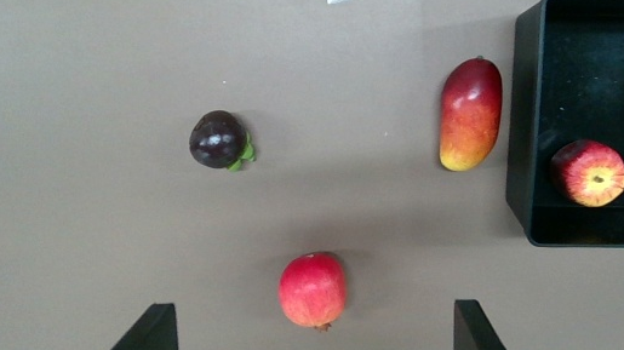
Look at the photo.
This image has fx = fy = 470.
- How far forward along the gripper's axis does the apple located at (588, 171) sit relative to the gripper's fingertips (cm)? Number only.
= 30.5
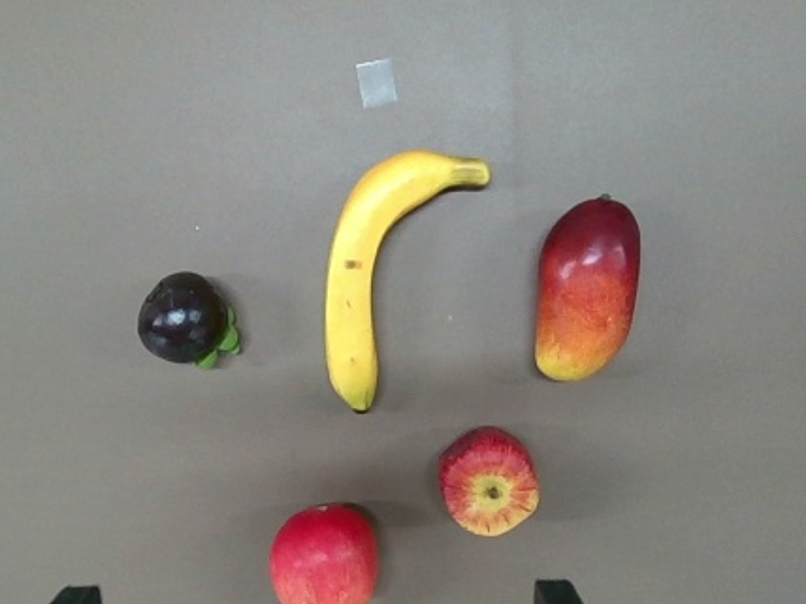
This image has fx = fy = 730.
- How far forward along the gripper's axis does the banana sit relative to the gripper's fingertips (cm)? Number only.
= 32.5
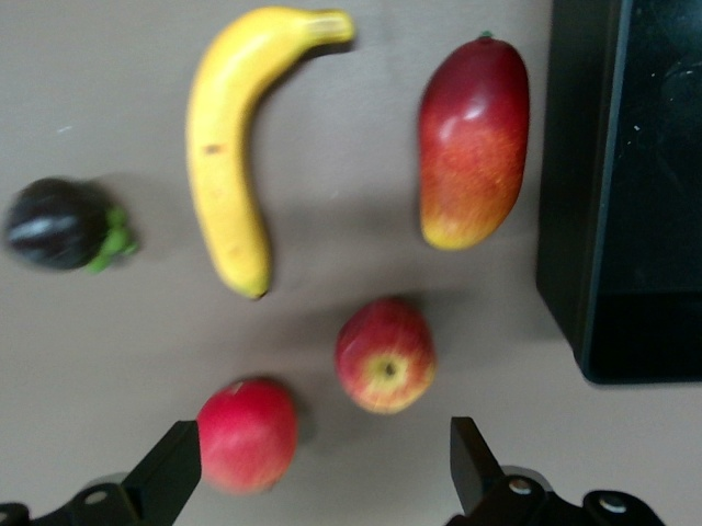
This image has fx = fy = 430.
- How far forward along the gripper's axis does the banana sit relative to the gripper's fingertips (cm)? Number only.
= 9.1
